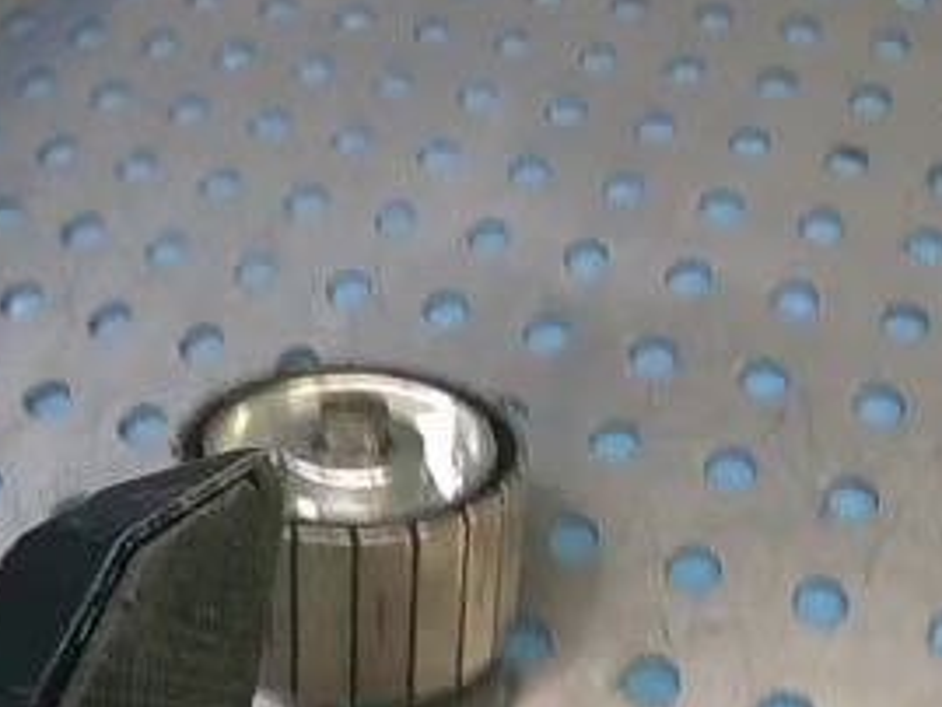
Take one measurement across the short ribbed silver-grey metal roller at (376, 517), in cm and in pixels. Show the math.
Actual size ≈ 3.9 cm
Edges: (326, 369), (437, 693)
Apparent size = sqrt((437 - 326)^2 + (693 - 369)^2) = 342 px
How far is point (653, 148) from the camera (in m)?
0.213
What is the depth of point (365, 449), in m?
0.151
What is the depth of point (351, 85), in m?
0.230
